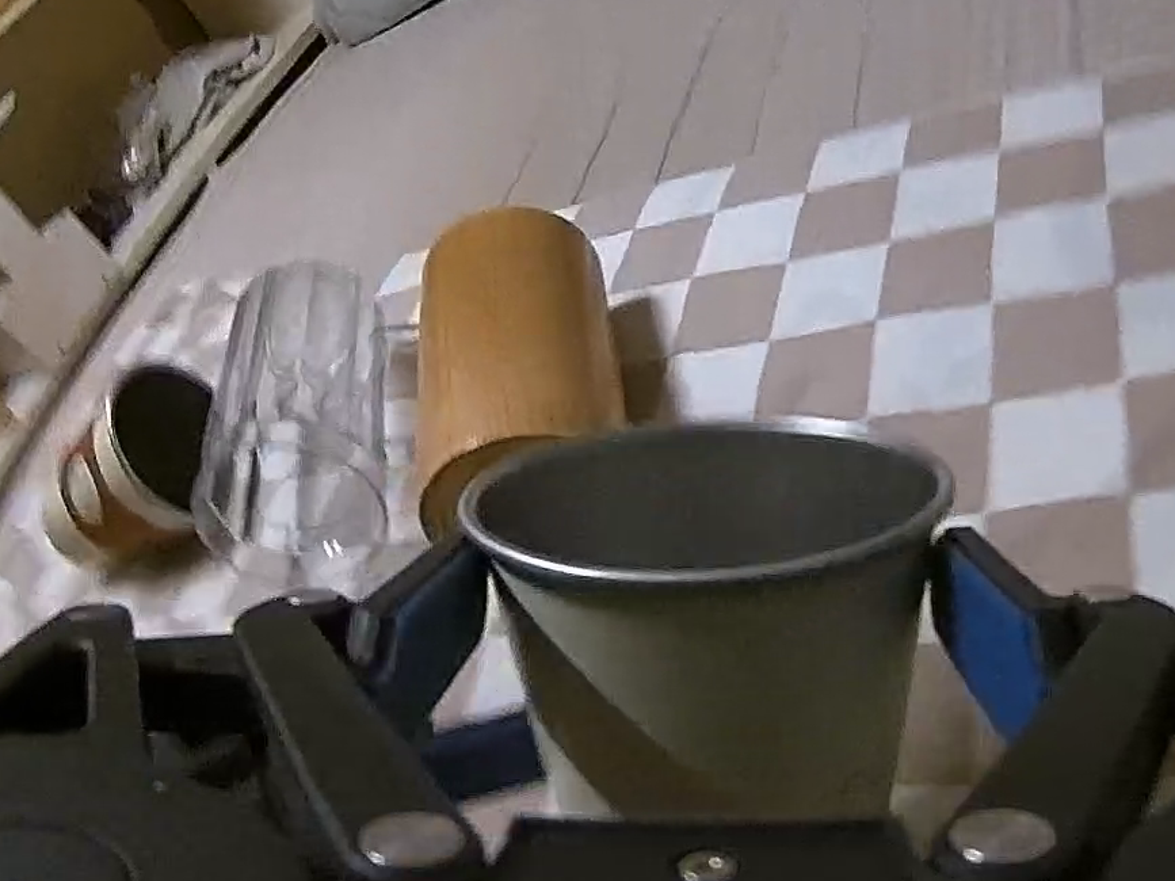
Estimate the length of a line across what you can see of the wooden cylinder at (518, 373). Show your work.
True span ≈ 6.6 cm
Endpoints: (419, 373), (618, 373)
Apparent span = 618 - 419 = 199 px
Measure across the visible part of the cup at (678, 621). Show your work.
True span ≈ 5.0 cm
Endpoints: (510, 621), (918, 621)
Apparent span = 918 - 510 = 408 px
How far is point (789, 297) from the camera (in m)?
0.358
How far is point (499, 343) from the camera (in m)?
0.309
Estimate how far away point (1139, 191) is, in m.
0.313
